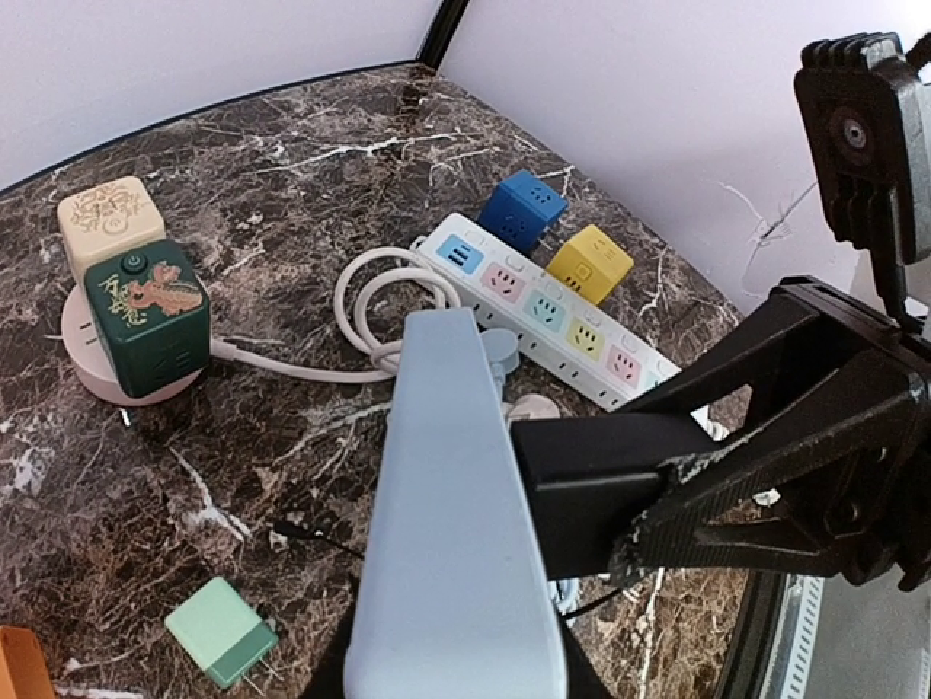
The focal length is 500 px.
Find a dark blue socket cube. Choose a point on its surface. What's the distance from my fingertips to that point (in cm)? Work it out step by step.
Where the fingertips would meet: at (464, 616), depth ≈ 9.2 cm
Dark blue socket cube: at (521, 207), depth ≈ 44.5 cm
Forward = object depth − fingertip depth = 44.5 − 9.2 = 35.3 cm
Right of the fingertips ≈ 6.1 cm
Down from the fingertips ≈ -18.7 cm
Straight-line distance = √(forward² + right² + down²) = √(35.3² + 6.1² + (-18.7)²) = 40.4 cm
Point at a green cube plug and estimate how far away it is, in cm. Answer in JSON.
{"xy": [147, 297], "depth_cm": 21.2}
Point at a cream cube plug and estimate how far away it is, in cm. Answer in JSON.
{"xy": [108, 219], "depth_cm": 22.3}
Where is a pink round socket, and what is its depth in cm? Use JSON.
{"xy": [79, 334], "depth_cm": 24.1}
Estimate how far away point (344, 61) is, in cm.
60.8
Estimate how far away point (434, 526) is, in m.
0.08
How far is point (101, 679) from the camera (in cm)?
17.2
